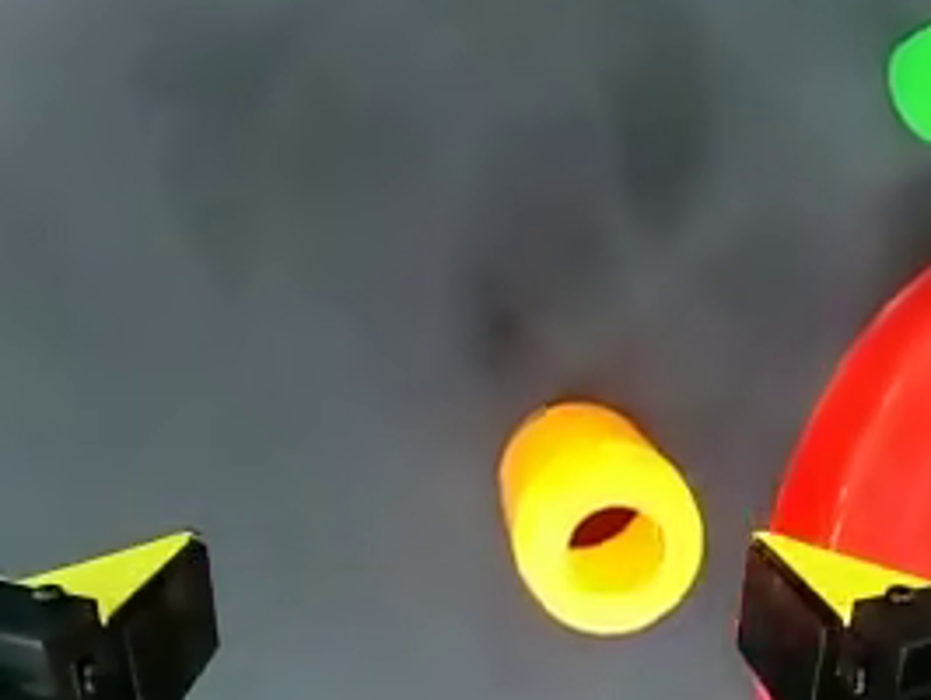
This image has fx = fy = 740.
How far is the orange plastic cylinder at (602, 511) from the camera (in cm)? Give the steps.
Actual span: about 2.6 cm
Opposite edges: (528, 586), (659, 455)
Span in the image = sqrt((659 - 528)^2 + (586 - 455)^2) = 185 px
Distance from the camera = focal length * actual span / span in the image = 740 * 2.6 / 185 = 10.4 cm
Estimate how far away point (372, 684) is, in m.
0.15
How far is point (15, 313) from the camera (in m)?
0.15
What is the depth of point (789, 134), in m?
0.16
